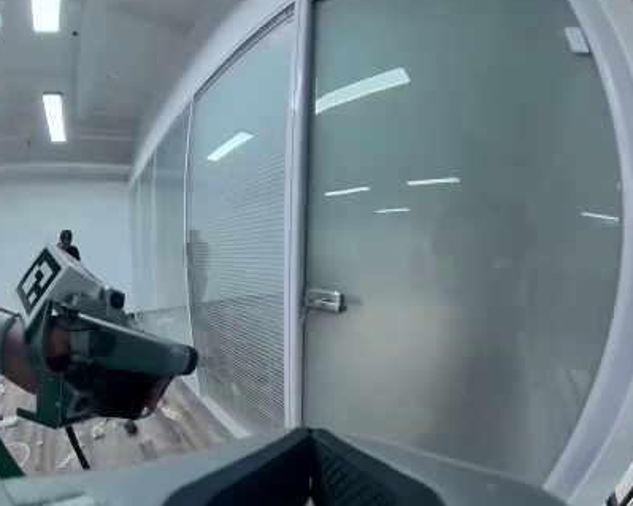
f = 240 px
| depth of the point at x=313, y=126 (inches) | 34 |
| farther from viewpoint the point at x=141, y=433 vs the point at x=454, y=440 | point at x=141, y=433 |
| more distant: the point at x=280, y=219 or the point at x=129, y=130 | point at x=129, y=130 |
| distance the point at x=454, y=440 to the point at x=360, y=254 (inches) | 24 |
